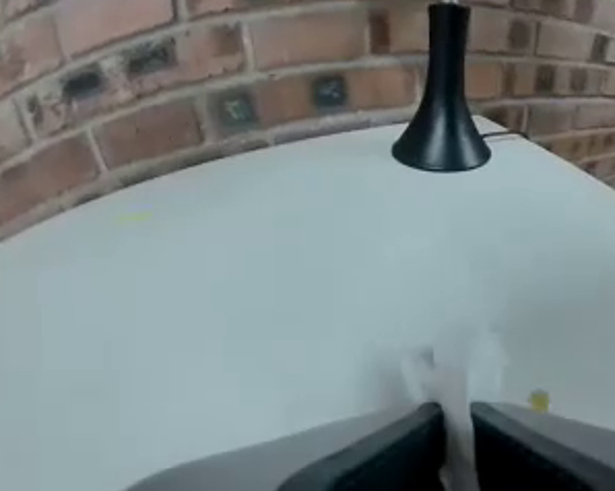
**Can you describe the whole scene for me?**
A mostly empty white tabletop stands against a brick wall, with a black flared stand near its back edge. At the bottom, dark gripper fingers are close to a blurry whitish item, and a small yellow patch is visible to the right.

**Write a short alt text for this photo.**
A gripper's dark fingers reach over a pale surface toward something whitish, with a wall behind.

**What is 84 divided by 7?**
12

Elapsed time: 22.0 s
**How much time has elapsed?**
22.0 seconds

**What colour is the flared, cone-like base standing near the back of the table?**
The flared base is black.

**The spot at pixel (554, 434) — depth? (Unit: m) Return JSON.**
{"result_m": 0.060}

